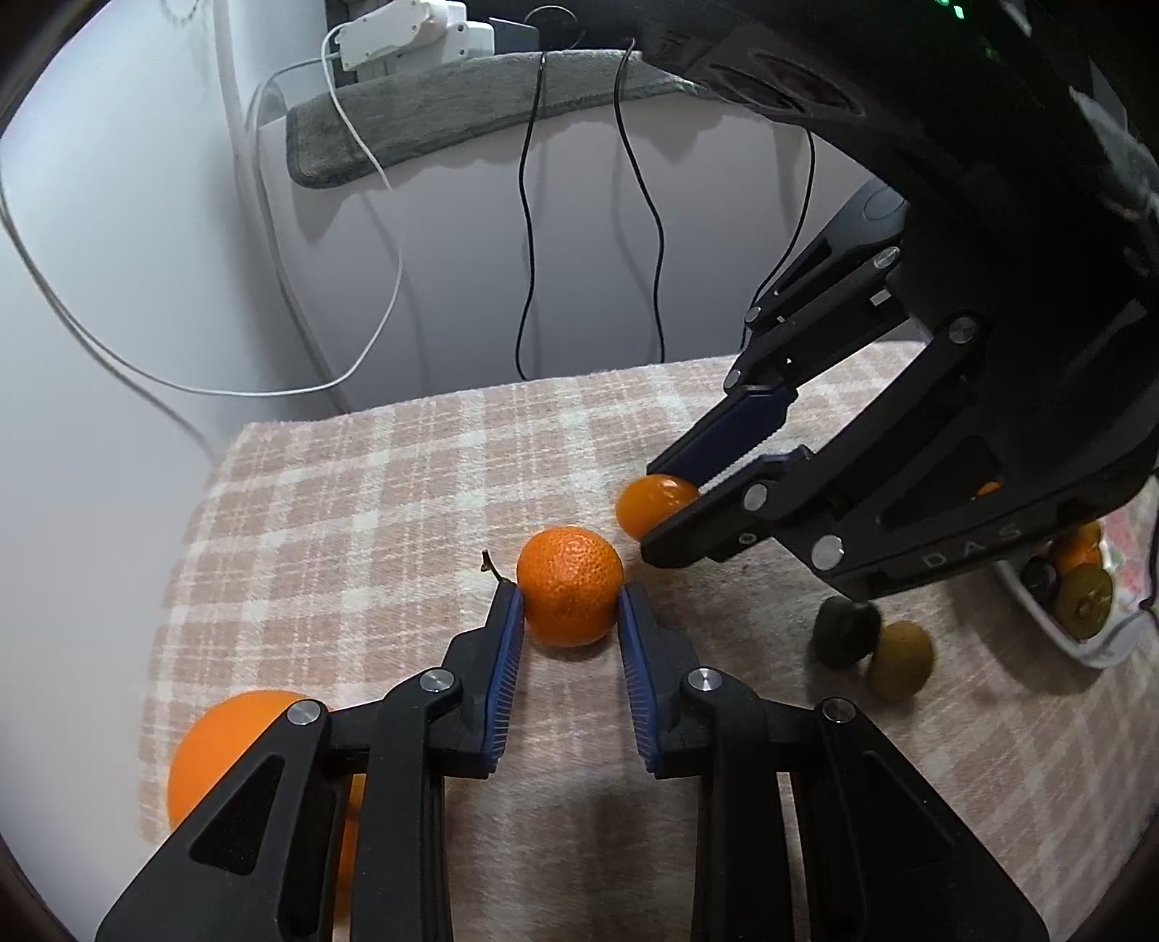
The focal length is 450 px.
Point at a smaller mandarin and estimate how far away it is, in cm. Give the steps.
Location: (650, 498)
Edges: (618, 524), (679, 478)
Size in the image = sqrt((679 - 618)^2 + (524 - 478)^2) = 76 px
Physical size: about 2.5 cm
Distance from the camera = focal length * physical size / size in the image = 450 * 2.5 / 76 = 14.8 cm
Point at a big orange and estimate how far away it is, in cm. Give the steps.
Location: (569, 574)
Edges: (570, 526), (570, 646)
Size in the image = 646 - 526 = 120 px
Physical size: about 3.5 cm
Distance from the camera = focal length * physical size / size in the image = 450 * 3.5 / 120 = 13.1 cm
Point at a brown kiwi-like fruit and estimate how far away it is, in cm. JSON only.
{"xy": [903, 659], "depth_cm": 10.2}
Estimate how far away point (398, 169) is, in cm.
26.7
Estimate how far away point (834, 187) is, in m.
0.32
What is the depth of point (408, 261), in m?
0.33
